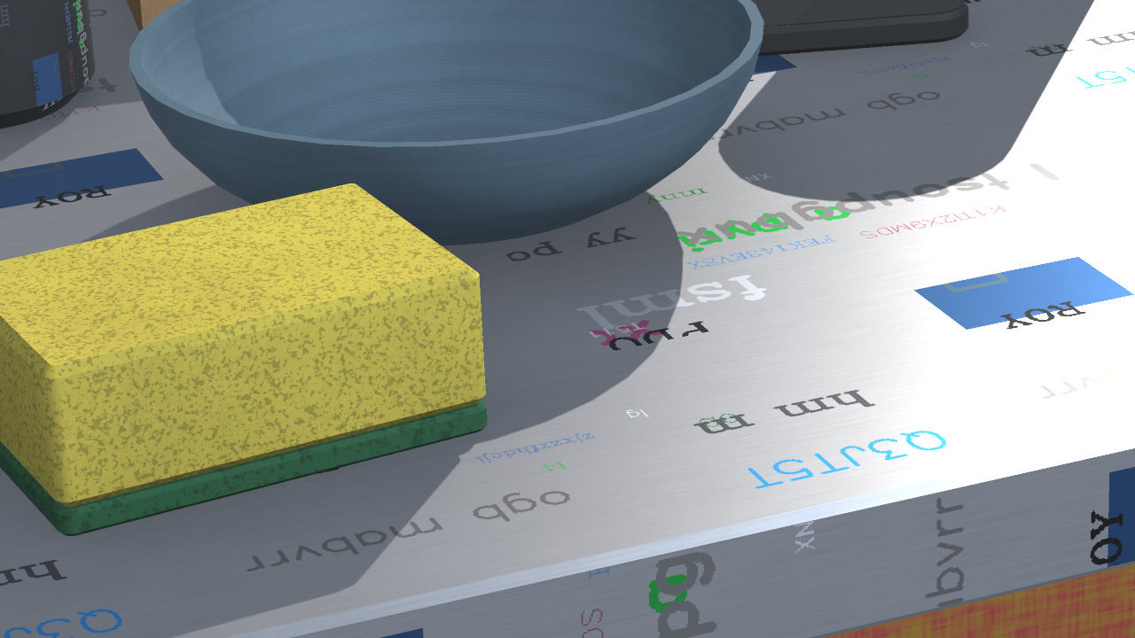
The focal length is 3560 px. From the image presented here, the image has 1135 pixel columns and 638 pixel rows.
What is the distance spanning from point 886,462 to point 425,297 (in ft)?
0.326

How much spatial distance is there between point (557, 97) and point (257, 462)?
0.212 meters

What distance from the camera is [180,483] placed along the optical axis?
2.337 ft

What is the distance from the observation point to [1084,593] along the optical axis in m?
2.232

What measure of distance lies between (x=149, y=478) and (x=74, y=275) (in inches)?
2.04

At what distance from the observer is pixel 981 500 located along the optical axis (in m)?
0.717

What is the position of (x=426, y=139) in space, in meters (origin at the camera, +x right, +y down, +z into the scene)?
(-0.036, -0.045, 0.894)

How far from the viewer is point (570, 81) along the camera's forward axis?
2.972 feet

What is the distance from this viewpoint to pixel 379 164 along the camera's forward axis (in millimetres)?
788

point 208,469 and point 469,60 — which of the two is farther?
point 469,60

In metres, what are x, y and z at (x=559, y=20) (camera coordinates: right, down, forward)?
(-0.002, -0.077, 0.915)

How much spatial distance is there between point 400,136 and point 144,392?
8.21 inches

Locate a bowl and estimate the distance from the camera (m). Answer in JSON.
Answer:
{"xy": [447, 97], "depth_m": 0.910}

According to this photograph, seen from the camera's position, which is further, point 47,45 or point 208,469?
point 47,45

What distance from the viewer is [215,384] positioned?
0.708 meters

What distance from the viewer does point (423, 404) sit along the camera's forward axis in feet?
2.403

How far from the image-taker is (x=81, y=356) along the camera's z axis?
0.695 m

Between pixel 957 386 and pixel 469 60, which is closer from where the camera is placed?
pixel 957 386
